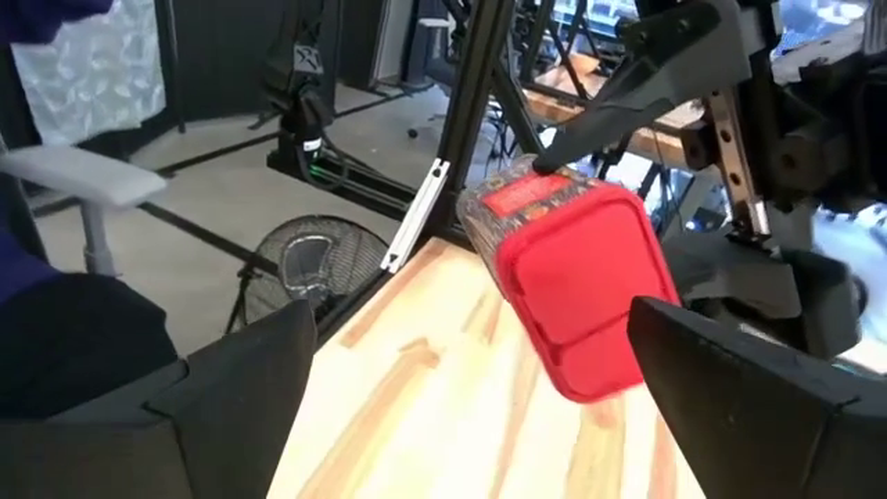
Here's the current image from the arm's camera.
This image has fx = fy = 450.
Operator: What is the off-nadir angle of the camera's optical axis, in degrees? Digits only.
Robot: 57
